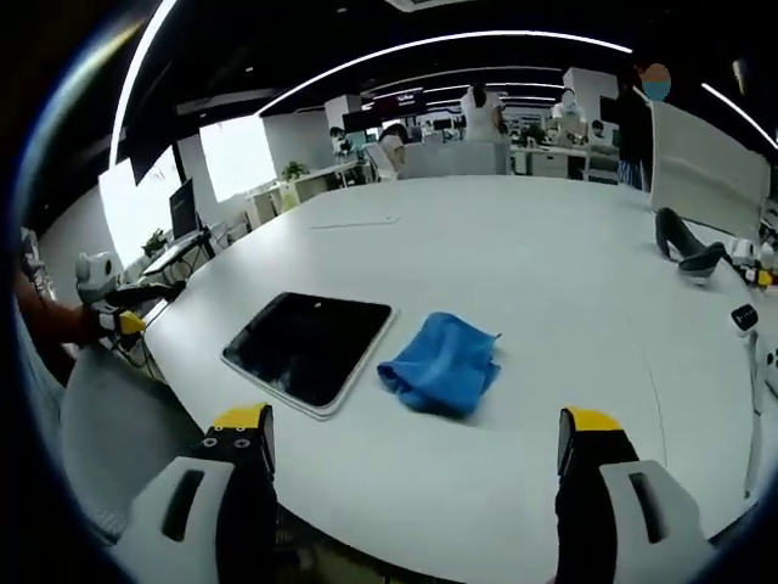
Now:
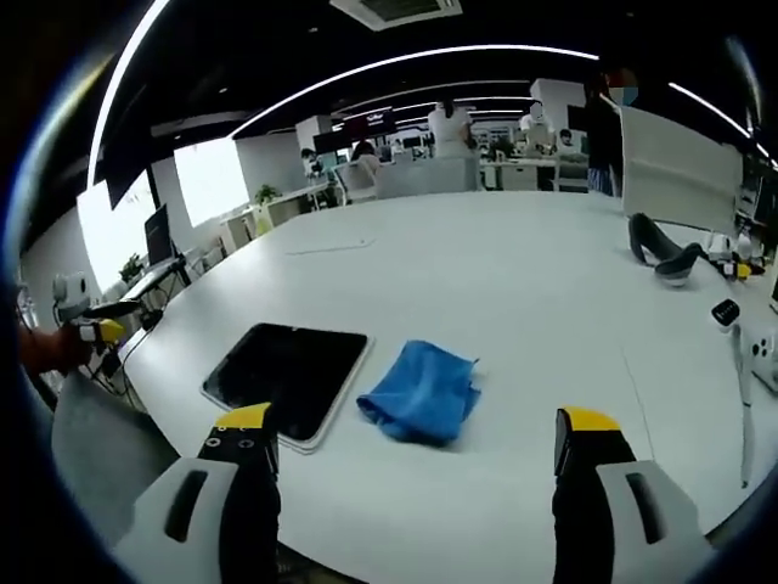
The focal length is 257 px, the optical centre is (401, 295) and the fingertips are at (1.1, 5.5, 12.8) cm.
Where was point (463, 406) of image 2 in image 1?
[483, 380]
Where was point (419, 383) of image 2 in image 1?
[439, 355]
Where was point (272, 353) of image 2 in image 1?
[296, 321]
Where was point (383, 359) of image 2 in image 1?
[406, 330]
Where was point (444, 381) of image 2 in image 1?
[464, 354]
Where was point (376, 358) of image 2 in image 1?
[399, 328]
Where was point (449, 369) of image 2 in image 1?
[469, 343]
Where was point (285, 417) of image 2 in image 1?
[303, 384]
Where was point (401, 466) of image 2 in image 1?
[416, 438]
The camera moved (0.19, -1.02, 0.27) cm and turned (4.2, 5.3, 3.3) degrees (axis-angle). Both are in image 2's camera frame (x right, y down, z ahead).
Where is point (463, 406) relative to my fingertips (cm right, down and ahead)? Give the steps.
In image 1: (483, 380)
Lens distortion: too large to triangulate
Depth ≈ 19.8 cm
Right of the camera ≈ 5.2 cm
Down from the camera ≈ 9.4 cm
From the fingertips = (right, down, depth) - fingertips = (5.2, 9.4, 19.8) - (1.1, 5.5, 12.8) = (4.1, 3.9, 7.0) cm
Would closing now pinch that exact spot? no
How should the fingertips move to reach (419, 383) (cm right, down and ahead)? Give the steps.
In image 1: (439, 355)
Lens distortion: too large to triangulate
Depth ≈ 22.9 cm
Right of the camera ≈ 1.6 cm
Down from the camera ≈ 8.1 cm
From the fingertips = (right, down, depth) - fingertips = (1.6, 8.1, 22.9) - (1.1, 5.5, 12.8) = (0.5, 2.6, 10.1) cm
Would closing now pinch that exact spot? no
